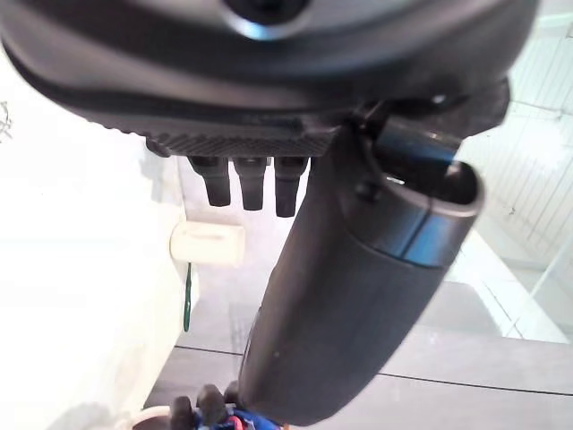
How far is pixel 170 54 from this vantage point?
41mm

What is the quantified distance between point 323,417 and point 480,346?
796 millimetres

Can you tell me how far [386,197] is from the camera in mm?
47

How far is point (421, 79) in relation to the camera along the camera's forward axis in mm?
42

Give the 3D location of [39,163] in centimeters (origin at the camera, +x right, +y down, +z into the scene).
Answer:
(-27.1, -6.7, 29.6)

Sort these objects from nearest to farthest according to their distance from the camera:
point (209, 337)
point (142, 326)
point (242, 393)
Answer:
1. point (242, 393)
2. point (142, 326)
3. point (209, 337)

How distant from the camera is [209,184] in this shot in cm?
15.0

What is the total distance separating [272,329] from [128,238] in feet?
1.31

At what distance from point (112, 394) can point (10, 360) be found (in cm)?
12.0

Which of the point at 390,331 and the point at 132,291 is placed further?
the point at 132,291

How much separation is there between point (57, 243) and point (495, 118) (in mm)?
420

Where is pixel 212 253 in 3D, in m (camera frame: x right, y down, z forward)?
(-0.123, 0.048, 0.451)

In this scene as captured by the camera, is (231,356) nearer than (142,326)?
No

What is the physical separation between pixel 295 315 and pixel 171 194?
1.473 feet

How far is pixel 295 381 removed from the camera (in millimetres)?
80

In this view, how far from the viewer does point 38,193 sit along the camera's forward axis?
11.84 inches

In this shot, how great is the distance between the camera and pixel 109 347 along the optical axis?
34.9cm

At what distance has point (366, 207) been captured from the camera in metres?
0.05

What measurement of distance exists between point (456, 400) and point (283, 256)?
0.94 meters

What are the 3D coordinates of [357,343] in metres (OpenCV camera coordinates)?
(0.017, 0.029, 0.064)

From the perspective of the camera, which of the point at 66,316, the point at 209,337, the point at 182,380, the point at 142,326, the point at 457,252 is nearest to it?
the point at 457,252

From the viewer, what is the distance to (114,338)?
360 millimetres

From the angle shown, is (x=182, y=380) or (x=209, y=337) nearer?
(x=209, y=337)
